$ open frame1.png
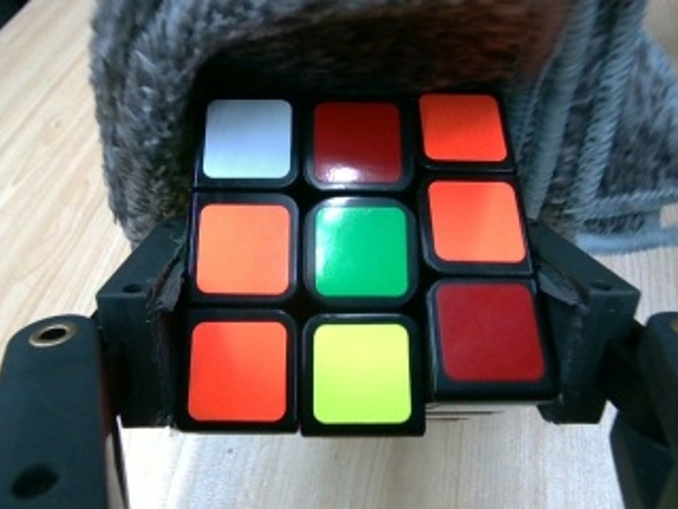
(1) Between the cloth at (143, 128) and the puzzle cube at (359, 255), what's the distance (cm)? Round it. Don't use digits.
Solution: Six centimetres.
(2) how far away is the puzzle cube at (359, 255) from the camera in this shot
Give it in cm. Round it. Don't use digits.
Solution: Eight centimetres.
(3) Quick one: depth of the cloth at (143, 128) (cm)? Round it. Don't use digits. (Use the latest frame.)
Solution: Ten centimetres.
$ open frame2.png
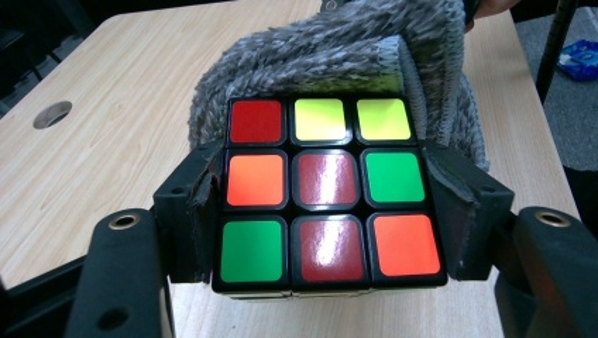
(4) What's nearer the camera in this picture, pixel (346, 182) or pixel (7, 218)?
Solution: Pixel (346, 182).
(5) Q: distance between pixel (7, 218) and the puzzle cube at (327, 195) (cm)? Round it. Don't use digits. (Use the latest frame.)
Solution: Thirty-four centimetres.
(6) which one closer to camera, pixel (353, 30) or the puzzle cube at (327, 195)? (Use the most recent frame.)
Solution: The puzzle cube at (327, 195).
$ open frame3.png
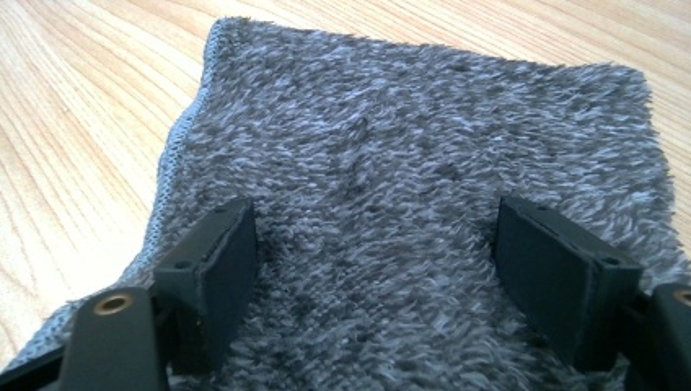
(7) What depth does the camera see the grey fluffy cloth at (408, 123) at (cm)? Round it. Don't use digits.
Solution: Twelve centimetres.
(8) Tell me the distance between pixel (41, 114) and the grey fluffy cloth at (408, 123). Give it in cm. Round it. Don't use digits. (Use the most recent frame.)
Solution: Fourteen centimetres.
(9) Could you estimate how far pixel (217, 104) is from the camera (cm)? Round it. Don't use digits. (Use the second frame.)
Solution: Twelve centimetres.
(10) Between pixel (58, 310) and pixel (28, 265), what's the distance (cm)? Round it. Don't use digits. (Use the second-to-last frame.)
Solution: Twenty-six centimetres.
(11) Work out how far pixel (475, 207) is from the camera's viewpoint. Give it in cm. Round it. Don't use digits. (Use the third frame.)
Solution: Ten centimetres.
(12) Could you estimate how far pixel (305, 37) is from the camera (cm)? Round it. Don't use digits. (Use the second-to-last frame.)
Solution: Eleven centimetres.
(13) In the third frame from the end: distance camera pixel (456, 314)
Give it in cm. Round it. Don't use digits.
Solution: Eight centimetres.
